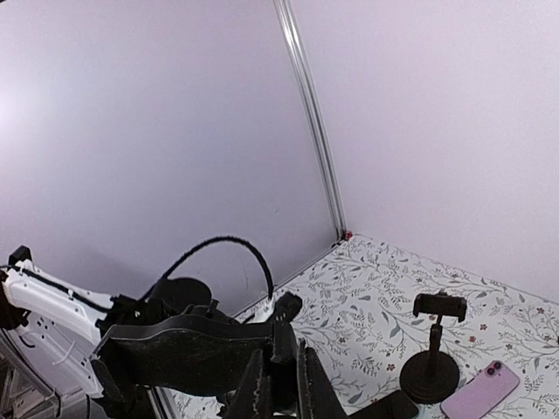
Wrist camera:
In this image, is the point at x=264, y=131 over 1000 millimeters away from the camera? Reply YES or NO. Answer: NO
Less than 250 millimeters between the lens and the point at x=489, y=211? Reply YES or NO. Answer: NO
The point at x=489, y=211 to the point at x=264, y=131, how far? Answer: 586 millimeters or so.
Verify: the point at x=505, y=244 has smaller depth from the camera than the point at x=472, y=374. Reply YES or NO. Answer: NO
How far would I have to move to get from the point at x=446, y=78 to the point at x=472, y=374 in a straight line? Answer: roughly 559 millimeters
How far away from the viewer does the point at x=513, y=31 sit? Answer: Roughly 330 millimeters from the viewpoint.
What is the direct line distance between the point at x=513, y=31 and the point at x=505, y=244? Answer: Somewhere around 430 millimeters.
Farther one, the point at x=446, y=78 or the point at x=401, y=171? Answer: The point at x=401, y=171 is deeper.
